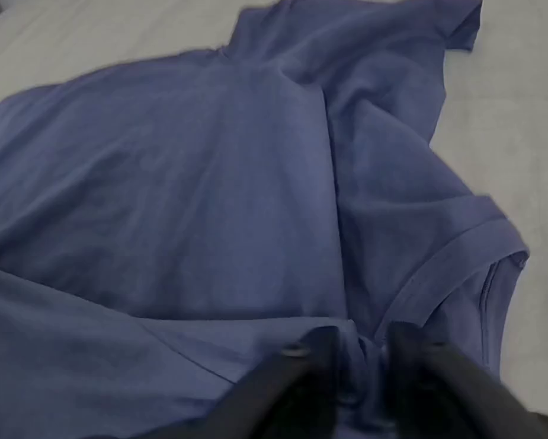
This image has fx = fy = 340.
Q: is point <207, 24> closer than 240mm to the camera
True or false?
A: false
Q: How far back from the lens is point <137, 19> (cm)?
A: approx. 38.1cm
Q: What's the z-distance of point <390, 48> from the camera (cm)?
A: approx. 20.6cm
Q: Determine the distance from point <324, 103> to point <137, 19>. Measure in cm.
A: approx. 34.2cm
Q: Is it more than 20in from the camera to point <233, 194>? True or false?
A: false
